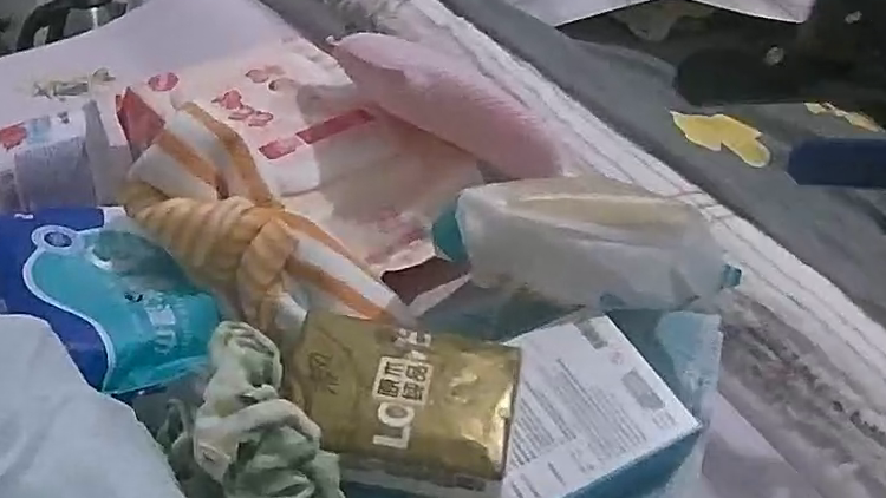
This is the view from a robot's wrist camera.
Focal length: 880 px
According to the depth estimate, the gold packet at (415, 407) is 26.9 cm from the camera.
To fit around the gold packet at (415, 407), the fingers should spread 6.9 cm.
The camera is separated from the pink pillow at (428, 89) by 37.6 cm.
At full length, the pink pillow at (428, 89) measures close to 11.7 cm.
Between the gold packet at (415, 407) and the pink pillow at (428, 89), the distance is 17.0 cm.
